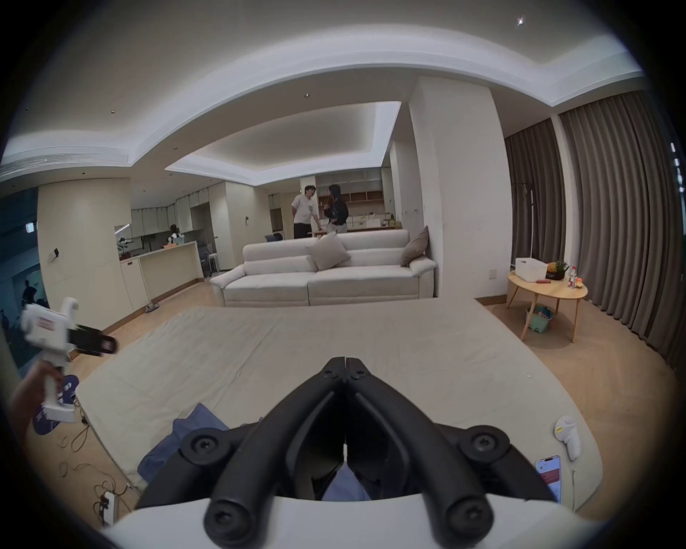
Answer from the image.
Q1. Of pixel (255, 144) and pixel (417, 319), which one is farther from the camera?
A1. Pixel (255, 144) is further away.

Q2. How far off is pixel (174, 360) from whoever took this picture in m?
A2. Around 0.65 meters.

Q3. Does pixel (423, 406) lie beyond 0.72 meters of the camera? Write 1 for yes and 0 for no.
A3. 0

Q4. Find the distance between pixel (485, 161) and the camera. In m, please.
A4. 1.38 meters from the camera.

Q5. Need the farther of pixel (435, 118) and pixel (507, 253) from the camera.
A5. Pixel (507, 253), I'd say.

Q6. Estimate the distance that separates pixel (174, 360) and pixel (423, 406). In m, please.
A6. approx 0.98 meters

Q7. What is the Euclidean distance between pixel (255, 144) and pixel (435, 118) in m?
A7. My estimate is 3.28 meters.

